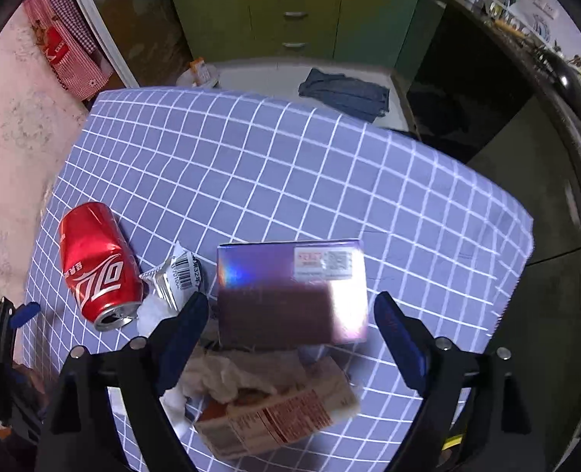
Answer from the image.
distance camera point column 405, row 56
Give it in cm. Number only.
93.8

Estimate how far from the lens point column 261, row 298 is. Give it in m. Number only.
0.116

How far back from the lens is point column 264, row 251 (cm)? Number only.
12.1

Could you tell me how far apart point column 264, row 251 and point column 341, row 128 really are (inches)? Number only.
6.1

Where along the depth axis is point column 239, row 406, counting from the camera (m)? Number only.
0.127

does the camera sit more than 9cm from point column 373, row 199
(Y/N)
Y.

